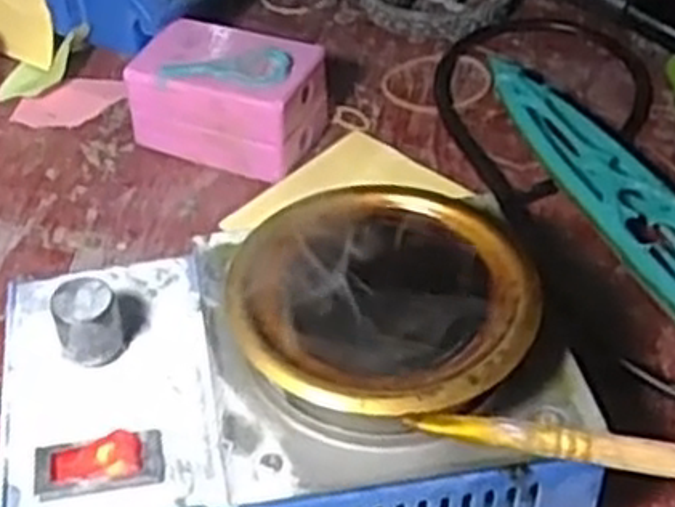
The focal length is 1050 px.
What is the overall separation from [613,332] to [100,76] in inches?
9.67

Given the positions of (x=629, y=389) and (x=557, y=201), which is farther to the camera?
(x=557, y=201)

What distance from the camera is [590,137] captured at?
396 mm

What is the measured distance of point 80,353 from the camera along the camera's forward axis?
0.283 m

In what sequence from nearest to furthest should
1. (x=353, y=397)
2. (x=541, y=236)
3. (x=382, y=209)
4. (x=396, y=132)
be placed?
(x=353, y=397)
(x=382, y=209)
(x=541, y=236)
(x=396, y=132)

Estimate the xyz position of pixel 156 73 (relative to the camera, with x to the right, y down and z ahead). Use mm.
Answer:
(-68, -68, 391)

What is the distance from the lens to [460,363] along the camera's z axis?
261 millimetres

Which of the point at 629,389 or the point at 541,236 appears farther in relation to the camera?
the point at 541,236

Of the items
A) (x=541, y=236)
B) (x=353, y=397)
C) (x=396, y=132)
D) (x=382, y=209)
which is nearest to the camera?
(x=353, y=397)

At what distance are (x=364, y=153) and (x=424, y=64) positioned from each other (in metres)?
0.067

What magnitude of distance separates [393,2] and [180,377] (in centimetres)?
25.9

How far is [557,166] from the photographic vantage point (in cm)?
39.5

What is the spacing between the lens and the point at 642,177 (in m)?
0.381

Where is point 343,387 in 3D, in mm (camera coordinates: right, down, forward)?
(1, 32, 256)

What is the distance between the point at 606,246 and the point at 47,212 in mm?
203

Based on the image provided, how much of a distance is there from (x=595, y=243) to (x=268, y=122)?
12.1cm

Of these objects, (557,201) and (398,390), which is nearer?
(398,390)

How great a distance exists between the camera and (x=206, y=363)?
0.943 feet

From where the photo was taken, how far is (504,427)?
0.189 m

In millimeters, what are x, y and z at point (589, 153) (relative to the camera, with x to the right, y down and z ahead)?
(90, -37, 391)

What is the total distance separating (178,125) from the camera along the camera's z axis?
0.402 metres

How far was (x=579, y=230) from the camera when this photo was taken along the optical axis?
0.381 meters
